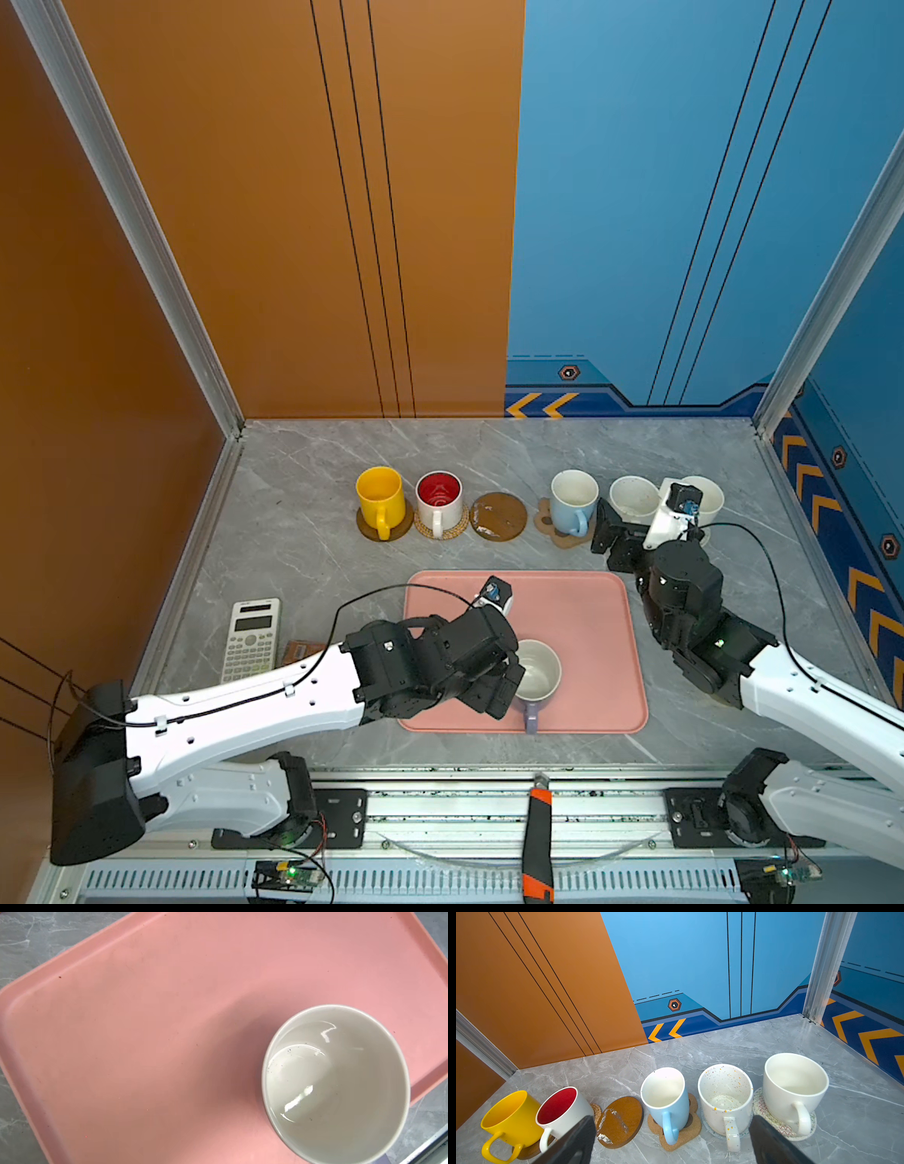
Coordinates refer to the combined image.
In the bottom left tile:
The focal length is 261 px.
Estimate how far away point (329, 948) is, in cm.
25.4
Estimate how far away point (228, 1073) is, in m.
0.23
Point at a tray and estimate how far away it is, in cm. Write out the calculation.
Position in the image: (165, 999)
Edges: (48, 1161), (431, 938)
Size in the image = sqrt((431 - 48)**2 + (1161 - 938)**2) = 443 px
Actual size ~ 38.3 cm
Depth = focal length * actual size / size in the image = 261 * 38.3 / 443 = 22.6 cm
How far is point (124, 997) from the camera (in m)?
0.24
